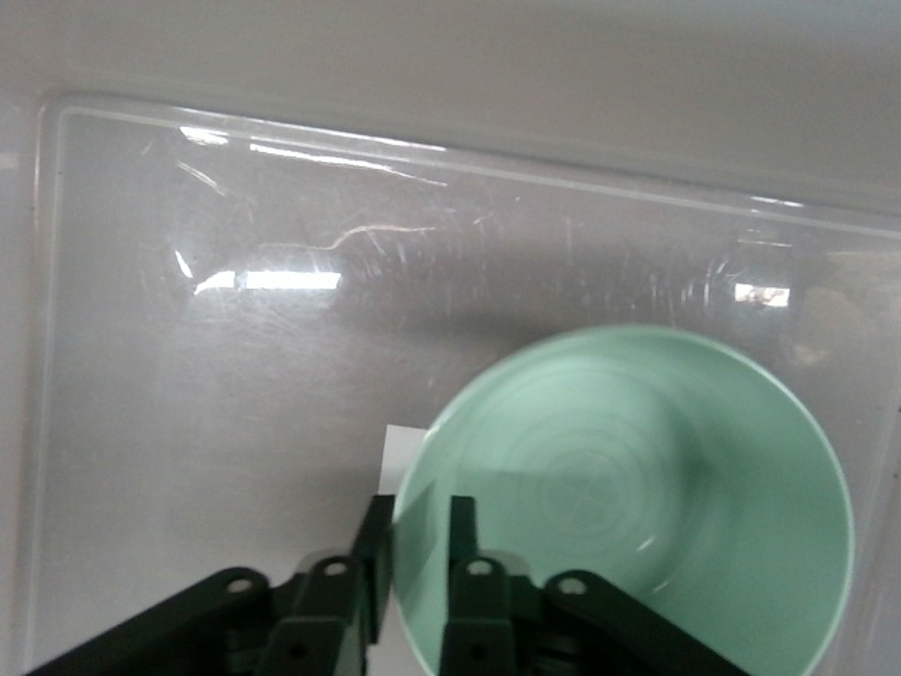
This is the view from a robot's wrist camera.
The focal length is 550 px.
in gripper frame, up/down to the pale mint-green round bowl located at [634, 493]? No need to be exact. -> Up 9 millimeters
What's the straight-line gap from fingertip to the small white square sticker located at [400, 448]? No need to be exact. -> 35 millimeters
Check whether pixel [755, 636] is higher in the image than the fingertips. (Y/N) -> N
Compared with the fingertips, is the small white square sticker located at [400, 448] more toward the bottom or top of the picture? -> Top
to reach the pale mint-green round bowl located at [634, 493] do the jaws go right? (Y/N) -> Y
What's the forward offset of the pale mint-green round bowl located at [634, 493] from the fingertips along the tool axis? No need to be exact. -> 23 millimeters
